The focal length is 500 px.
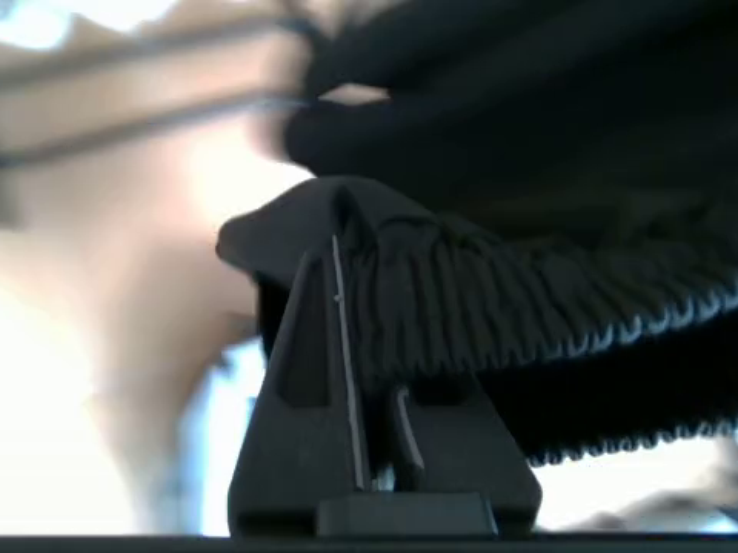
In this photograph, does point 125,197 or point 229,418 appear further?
point 125,197

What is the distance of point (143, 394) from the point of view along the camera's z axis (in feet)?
3.506

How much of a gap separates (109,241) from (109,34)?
449mm

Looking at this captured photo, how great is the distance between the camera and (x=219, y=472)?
85.8cm

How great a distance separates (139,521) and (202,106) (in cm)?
93.4

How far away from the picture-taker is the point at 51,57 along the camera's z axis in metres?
0.988

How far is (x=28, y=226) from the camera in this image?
98.1 cm

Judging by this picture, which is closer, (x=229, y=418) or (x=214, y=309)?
(x=229, y=418)

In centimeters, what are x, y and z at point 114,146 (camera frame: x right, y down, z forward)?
(-55.0, -28.2, 103.5)

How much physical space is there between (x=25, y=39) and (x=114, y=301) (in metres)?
0.578

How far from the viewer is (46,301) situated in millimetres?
998

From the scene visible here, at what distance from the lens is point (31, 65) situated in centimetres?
97.4

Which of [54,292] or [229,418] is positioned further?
[54,292]

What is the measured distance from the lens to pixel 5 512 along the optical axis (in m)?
0.968

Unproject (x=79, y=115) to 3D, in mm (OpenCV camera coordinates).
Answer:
(-616, -343, 1009)

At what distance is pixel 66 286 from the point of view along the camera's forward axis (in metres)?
1.011

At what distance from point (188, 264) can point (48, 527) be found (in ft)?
2.042

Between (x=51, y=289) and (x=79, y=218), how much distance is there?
0.161 metres

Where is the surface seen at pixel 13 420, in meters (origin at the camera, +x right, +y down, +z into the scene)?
(-0.744, 0.302, 0.976)

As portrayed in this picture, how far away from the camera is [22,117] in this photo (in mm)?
970

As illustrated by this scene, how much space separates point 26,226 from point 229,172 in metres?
0.443
